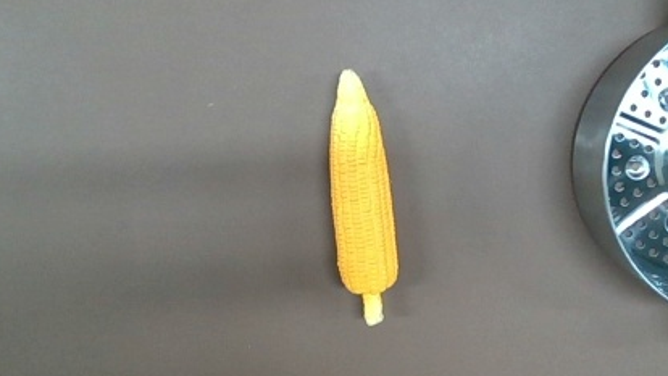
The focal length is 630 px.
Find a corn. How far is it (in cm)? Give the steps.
Location: (360, 181)
Edges: (348, 69), (374, 323)
Span in pixels = sqrt((374 - 348)^2 + (323 - 69)^2) = 255 px
Actual span ≈ 21.1 cm
Distance from the camera = focal length * actual span / span in pixels = 630 * 21.1 / 255 = 52.1 cm
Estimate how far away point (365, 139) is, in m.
0.488
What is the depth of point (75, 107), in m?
0.521
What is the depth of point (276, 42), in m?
0.511
